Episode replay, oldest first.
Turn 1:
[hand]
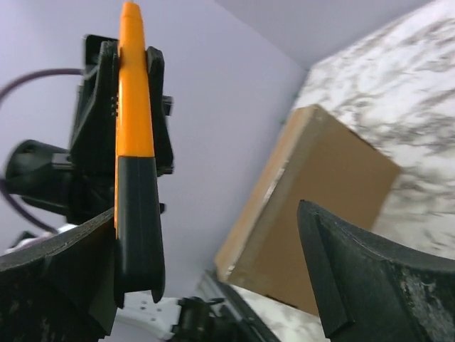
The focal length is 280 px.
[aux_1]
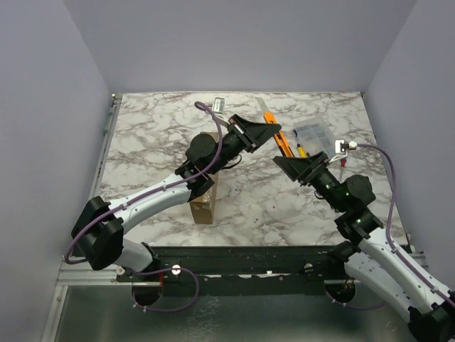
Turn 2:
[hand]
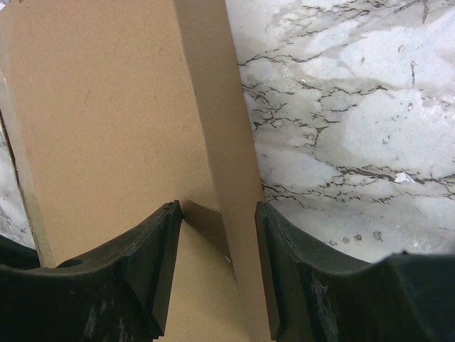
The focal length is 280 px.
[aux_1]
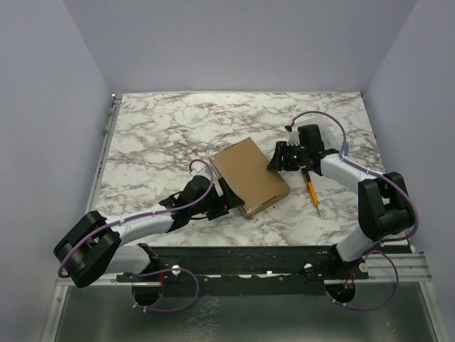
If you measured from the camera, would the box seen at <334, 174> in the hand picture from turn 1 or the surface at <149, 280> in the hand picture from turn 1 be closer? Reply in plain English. Pretty sure it's the surface at <149, 280> in the hand picture from turn 1.
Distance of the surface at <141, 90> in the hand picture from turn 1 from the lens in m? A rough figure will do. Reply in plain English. About 0.13 m.
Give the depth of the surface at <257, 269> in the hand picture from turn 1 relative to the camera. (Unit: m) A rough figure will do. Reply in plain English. Approximately 0.37 m.
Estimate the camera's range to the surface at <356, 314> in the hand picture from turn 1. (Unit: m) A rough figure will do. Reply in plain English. 0.08 m or so.
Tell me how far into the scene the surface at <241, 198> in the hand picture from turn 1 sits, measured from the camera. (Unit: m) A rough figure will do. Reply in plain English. Its depth is about 0.89 m.
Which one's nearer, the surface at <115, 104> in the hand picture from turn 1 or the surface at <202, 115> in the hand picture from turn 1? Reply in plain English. Should be the surface at <115, 104> in the hand picture from turn 1.
